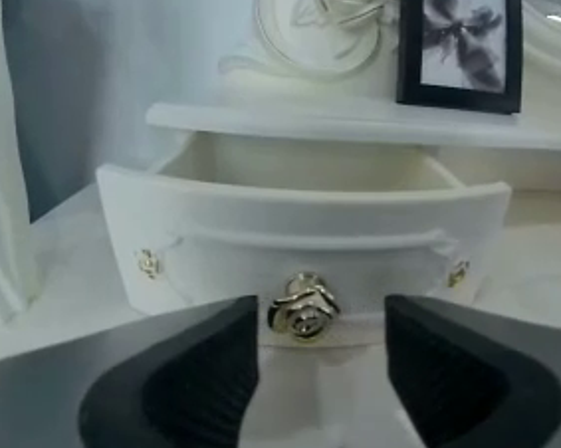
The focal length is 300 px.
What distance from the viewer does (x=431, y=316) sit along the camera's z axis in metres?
0.079

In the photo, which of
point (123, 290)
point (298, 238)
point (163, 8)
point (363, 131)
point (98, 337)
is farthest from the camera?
point (163, 8)

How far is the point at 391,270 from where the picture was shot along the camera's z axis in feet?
0.361

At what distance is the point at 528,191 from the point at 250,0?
14.47 inches

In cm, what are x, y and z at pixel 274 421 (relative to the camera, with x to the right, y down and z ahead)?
(-0.4, 7.8, 11.4)

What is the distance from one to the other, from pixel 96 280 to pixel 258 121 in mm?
137

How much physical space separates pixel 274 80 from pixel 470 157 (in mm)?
204

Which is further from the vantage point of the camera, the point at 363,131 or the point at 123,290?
the point at 123,290

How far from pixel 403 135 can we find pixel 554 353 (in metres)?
0.122

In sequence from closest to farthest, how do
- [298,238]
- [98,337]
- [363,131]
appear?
[98,337]
[298,238]
[363,131]

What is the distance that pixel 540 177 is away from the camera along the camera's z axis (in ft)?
0.844

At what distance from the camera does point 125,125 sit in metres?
0.331

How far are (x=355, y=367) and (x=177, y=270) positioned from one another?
3.46 inches

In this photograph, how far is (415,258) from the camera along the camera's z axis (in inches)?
4.25

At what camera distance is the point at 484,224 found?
10.3 cm

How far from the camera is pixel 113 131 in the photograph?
33.7 centimetres

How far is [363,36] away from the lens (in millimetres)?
218

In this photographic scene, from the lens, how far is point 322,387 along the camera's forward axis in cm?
12.6

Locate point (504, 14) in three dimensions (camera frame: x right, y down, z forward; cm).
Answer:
(18.7, -16.7, 16.6)

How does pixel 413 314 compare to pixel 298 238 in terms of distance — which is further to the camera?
pixel 298 238

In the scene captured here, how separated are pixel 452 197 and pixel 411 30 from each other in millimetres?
164

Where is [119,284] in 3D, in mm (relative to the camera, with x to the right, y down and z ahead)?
(-95, 39, 175)

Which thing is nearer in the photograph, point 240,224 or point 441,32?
point 240,224
